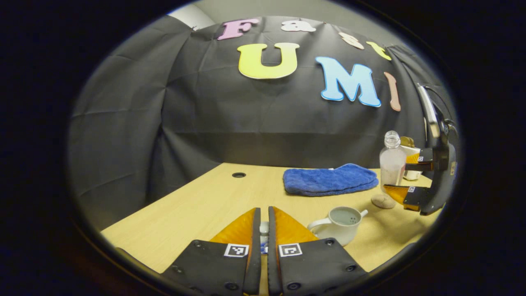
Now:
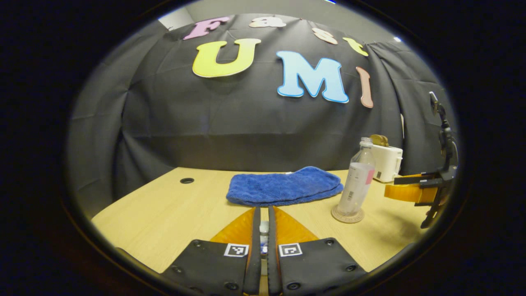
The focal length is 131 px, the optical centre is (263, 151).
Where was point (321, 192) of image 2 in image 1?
[362, 184]
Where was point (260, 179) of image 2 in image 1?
[311, 173]
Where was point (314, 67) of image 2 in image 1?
[349, 73]
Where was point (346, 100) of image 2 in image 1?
[378, 104]
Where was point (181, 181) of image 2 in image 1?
[232, 175]
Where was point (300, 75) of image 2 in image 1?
[339, 80]
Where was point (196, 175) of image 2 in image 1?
[246, 170]
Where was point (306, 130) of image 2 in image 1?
[346, 131]
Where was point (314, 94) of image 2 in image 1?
[352, 99]
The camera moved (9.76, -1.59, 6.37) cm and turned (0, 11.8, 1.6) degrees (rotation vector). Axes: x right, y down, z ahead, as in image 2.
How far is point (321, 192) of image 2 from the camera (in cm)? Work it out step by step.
Match in image 1: (362, 184)
Lens distortion: too large to triangulate
Estimated depth ≈ 36.2 cm
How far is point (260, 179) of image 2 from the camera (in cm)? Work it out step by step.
Match in image 1: (311, 173)
Lens distortion: too large to triangulate
Estimated depth ≈ 44.7 cm
